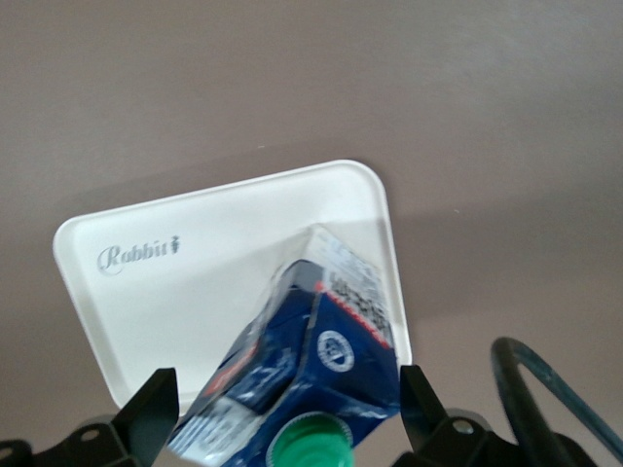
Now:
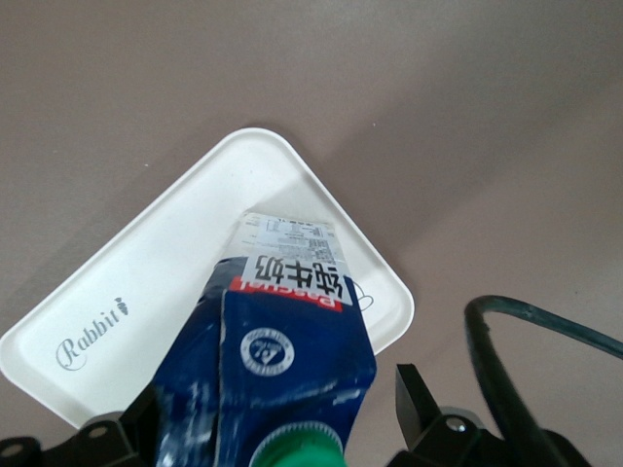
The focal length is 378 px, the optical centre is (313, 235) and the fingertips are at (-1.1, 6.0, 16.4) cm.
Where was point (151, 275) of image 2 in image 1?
[213, 233]
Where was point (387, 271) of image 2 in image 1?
[403, 330]
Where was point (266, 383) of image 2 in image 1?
[328, 373]
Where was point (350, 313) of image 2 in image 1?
[390, 354]
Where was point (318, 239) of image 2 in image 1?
[369, 279]
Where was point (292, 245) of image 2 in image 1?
[351, 274]
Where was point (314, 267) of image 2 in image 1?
[369, 302]
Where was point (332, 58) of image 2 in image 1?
[452, 143]
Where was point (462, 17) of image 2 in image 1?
[572, 164]
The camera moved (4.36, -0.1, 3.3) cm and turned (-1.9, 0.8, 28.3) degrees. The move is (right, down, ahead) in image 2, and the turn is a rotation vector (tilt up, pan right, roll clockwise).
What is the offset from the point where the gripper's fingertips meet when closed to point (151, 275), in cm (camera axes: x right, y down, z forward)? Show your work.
Match in image 1: (213, 233)
Lens distortion: small
Without the rotation = (213, 233) rotated by (1.9, -0.8, -28.3) degrees = (216, 270)
Shift in x = 216 - 151 = 65 px
Pixels from centre = 216 - 313 = -97 px
Depth = (focal length * move right - pixels from centre * move ahead) / shift = (378 * 4.36 - (-97) * 3.3) / 65 = (1648.08 - (-320.1)) / 65 = 1968.18 / 65 = 30.3 cm
Right of the camera = (x - centre x) * depth / focal length = (151 - 313) * 30.3 / 378 = -13.0 cm
Down from the camera = (y - centre y) * depth / focal length = (275 - 235) * 30.3 / 378 = 3.2 cm
Offset = (right, down, depth) - fingertips = (-13.0, 3.2, 30.3) - (-1.1, 6.0, 16.4) = (-11.9, -2.8, 13.9) cm
Between the fingers? no
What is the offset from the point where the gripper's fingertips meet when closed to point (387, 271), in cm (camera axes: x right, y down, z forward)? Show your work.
Match in image 1: (403, 330)
Lens distortion: small
Without the rotation = (403, 330) rotated by (1.9, -0.8, -28.3) degrees = (428, 265)
Shift in x = 428 - 387 = 41 px
Pixels from centre = 428 - 313 = 115 px
Depth = (focal length * move right - pixels from centre * move ahead) / shift = (378 * 4.36 - 115 * 3.3) / 41 = (1648.08 - 379.5) / 41 = 1268.58 / 41 = 30.9 cm
Right of the camera = (x - centre x) * depth / focal length = (387 - 313) * 30.9 / 378 = 6.0 cm
Down from the camera = (y - centre y) * depth / focal length = (271 - 235) * 30.9 / 378 = 2.9 cm
Offset = (right, down, depth) - fingertips = (6.0, 2.9, 30.9) - (-1.1, 6.0, 16.4) = (7.1, -3.1, 14.5) cm
Between the fingers? no
